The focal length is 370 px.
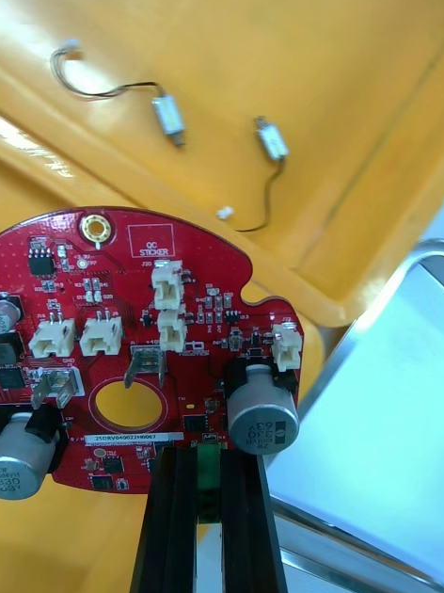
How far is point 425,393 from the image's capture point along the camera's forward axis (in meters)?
0.308

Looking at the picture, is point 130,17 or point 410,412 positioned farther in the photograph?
point 410,412

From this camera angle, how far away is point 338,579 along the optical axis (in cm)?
32.0

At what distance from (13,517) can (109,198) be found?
0.769ft

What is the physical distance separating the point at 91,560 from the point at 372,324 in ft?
0.895

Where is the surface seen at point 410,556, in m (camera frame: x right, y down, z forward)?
(0.174, 0.240, 0.348)

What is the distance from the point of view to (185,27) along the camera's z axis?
0.686ft

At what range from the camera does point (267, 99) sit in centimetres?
22.8

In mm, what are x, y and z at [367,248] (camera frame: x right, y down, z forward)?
(80, -26, 205)

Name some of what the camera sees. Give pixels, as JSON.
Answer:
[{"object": "round red circuit board", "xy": [137, 344]}]

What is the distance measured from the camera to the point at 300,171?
9.59 inches

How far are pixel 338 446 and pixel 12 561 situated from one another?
0.829 feet

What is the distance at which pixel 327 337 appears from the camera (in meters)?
0.205

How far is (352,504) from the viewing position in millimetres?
318

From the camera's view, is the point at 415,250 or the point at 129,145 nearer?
the point at 129,145

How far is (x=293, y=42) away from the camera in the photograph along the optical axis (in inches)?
8.83

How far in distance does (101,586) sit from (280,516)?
0.476 ft

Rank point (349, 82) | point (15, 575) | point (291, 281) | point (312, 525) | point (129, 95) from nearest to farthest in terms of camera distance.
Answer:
1. point (291, 281)
2. point (129, 95)
3. point (349, 82)
4. point (15, 575)
5. point (312, 525)
